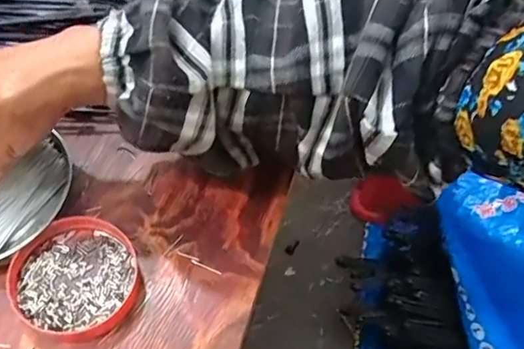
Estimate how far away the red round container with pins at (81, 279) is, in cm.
34.0
